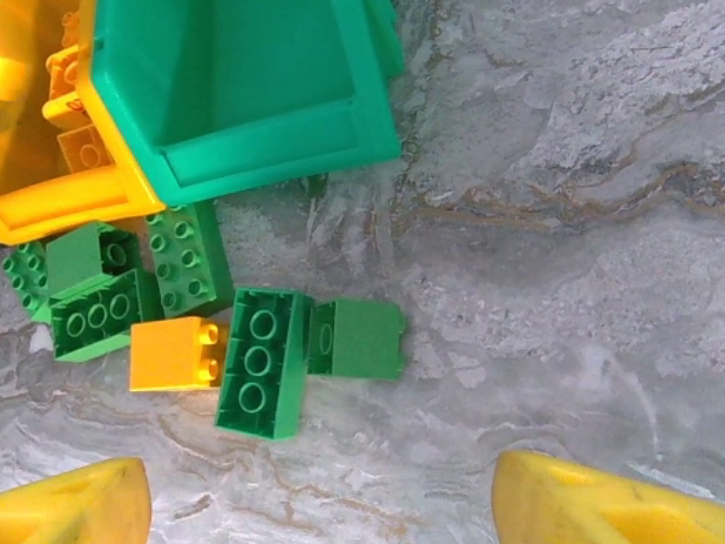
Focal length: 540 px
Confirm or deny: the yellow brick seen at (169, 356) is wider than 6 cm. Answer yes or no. No.
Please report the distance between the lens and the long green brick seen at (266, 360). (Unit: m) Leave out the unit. 0.245
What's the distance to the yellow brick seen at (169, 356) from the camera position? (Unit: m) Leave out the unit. 0.246
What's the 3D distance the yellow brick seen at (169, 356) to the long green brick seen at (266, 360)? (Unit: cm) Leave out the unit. 4.4
